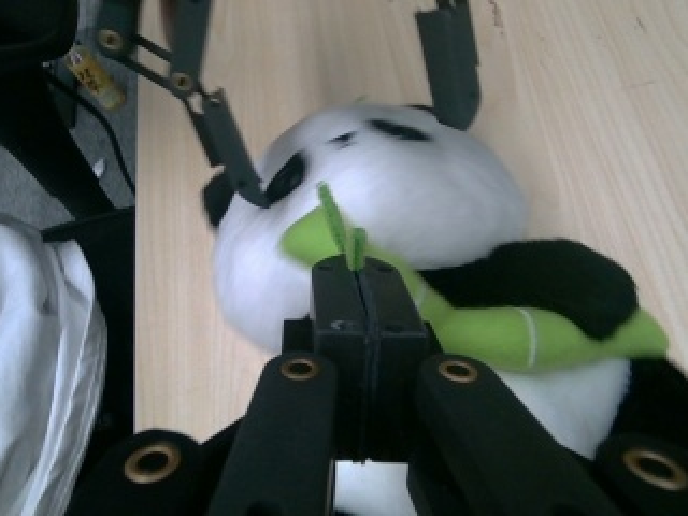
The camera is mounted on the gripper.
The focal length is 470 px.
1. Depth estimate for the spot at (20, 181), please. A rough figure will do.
Around 1.15 metres.
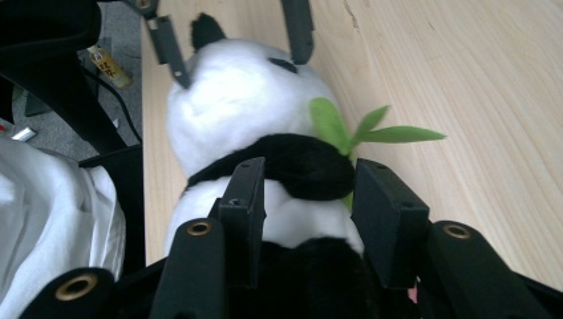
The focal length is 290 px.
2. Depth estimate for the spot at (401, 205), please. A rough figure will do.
Around 0.07 metres.
